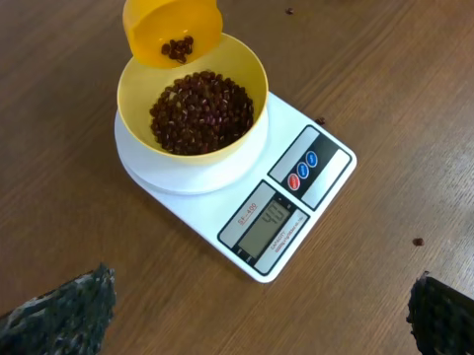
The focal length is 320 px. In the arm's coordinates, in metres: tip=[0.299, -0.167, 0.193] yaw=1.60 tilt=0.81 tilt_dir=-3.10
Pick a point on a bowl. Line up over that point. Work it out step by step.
Bowl: pixel (230, 60)
Going straight down, the gripper lands at: (269, 293)
Gap right in the picture ≈ -0.034 m
Gap up in the picture ≈ 0.196 m
Picture right, in the arm's axes = (cos(yaw), sin(yaw)) = (cos(1.60), sin(1.60)) = (-0.029, 1.000)
Picture up, in the arm's axes = (-sin(yaw), cos(yaw)) = (-1.000, -0.029)
Move = gap right · picture right + gap up · picture up = -0.034 · (-0.029, 1.000) + 0.196 · (-1.000, -0.029) = (-0.195, -0.040) m
Target = tip + move = (0.299, -0.167) + (-0.195, -0.040) = (0.104, -0.207) m
Distance to move = √((-0.195)² + (-0.040)²) = 0.199 m
Lined up already (within 0.02 m)? 0.199 ≥ 0.02, so no
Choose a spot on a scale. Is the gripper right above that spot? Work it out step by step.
Scale: pixel (252, 200)
Going straight down, the gripper lands at: (269, 293)
Gap right in the picture ≈ -0.015 m
Gap up in the picture ≈ 0.079 m
Picture right, in the arm's axes = (cos(yaw), sin(yaw)) = (cos(1.60), sin(1.60)) = (-0.029, 1.000)
Picture up, in the arm's axes = (-sin(yaw), cos(yaw)) = (-1.000, -0.029)
Move = gap right · picture right + gap up · picture up = -0.015 · (-0.029, 1.000) + 0.079 · (-1.000, -0.029) = (-0.079, -0.017) m
Target = tip + move = (0.299, -0.167) + (-0.079, -0.017) = (0.220, -0.184) m
Distance to move = √((-0.079)² + (-0.017)²) = 0.081 m
Lined up (within 0.02 m)? 0.081 ≥ 0.02, so no
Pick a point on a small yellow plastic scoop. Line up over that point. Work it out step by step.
Small yellow plastic scoop: pixel (160, 20)
Going straight down, the gripper lands at: (269, 293)
Gap right in the picture ≈ -0.066 m
Gap up in the picture ≈ 0.159 m
Picture right, in the arm's axes = (cos(yaw), sin(yaw)) = (cos(1.60), sin(1.60)) = (-0.029, 1.000)
Picture up, in the arm's axes = (-sin(yaw), cos(yaw)) = (-1.000, -0.029)
Move = gap right · picture right + gap up · picture up = -0.066 · (-0.029, 1.000) + 0.159 · (-1.000, -0.029) = (-0.157, -0.071) m
Target = tip + move = (0.299, -0.167) + (-0.157, -0.071) = (0.142, -0.238) m
Distance to move = √((-0.157)² + (-0.071)²) = 0.172 m
Lined up already (within 0.02 m)? 0.172 ≥ 0.02, so no
